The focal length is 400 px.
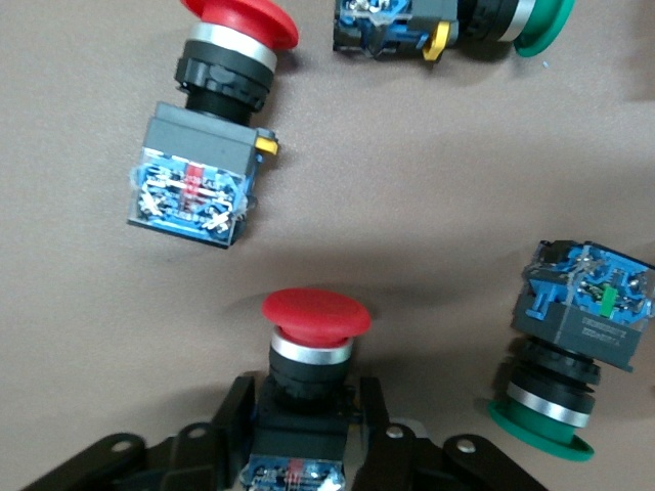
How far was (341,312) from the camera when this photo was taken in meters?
0.144

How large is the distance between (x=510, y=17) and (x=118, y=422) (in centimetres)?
20.8

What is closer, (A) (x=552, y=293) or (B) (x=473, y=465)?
(B) (x=473, y=465)

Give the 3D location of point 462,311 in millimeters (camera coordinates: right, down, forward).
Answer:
(56, 26, 168)

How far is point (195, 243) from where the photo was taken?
15.4 centimetres

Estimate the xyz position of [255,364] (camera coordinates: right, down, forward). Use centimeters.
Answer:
(-3.1, 4.7, 16.1)

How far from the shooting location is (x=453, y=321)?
16.8 centimetres

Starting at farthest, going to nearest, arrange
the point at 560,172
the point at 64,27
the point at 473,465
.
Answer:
the point at 560,172
the point at 64,27
the point at 473,465

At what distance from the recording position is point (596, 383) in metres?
0.147

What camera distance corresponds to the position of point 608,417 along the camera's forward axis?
18.1 cm

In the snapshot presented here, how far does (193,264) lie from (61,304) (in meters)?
0.052

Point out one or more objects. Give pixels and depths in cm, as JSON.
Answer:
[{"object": "red button", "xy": [313, 342], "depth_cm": 14.0}]

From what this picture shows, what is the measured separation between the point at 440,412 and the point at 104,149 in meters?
0.173

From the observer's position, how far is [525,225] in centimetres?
16.7

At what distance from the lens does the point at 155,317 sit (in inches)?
6.10

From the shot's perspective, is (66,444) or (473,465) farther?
(66,444)

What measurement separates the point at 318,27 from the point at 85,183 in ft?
0.348

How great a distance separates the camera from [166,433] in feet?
0.526
